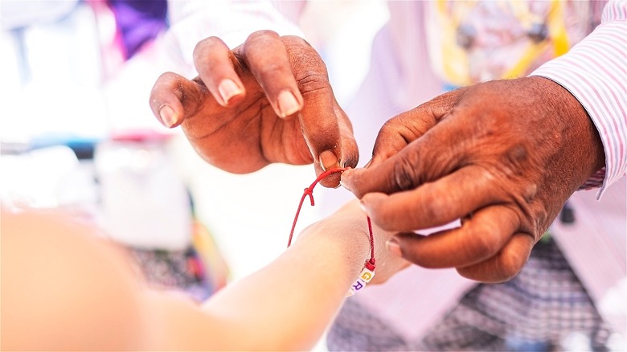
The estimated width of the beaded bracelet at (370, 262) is 63 mm.
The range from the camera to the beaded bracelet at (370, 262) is 438 mm.
